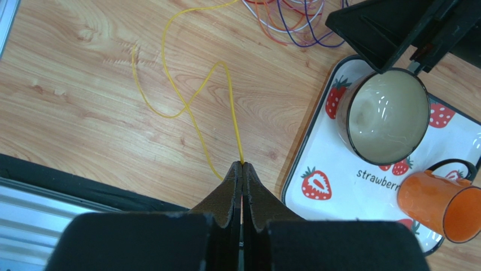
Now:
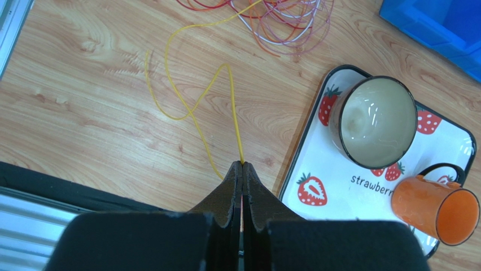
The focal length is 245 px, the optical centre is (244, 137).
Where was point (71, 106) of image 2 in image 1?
[70, 98]
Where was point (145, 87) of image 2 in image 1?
[145, 78]
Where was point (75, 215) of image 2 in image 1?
[77, 210]
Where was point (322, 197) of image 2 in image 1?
[326, 191]
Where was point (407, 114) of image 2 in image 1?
[419, 109]
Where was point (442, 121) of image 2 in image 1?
[455, 114]
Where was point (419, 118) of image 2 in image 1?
[432, 111]
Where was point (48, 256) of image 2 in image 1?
[52, 247]
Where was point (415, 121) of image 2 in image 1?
[427, 116]
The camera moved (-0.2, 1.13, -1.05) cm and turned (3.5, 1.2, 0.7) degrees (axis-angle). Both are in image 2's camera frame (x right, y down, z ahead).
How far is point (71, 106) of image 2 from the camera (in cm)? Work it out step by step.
Same point in image 1: (70, 98)
Lens distortion: small
Without the rotation = (70, 98) rotated by (-3.5, -1.2, -0.7) degrees = (63, 115)
Shift in y = 115 - 106 = 9 px, too small to triangulate
Depth ≈ 29.9 cm
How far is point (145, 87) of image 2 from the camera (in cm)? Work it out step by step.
Same point in image 1: (145, 78)
Lens distortion: small
Without the rotation = (145, 78) rotated by (-3.5, -1.2, -0.7) degrees = (140, 94)
Shift in y = 94 - 87 = 7 px, too small to triangulate
Depth ≈ 31.8 cm
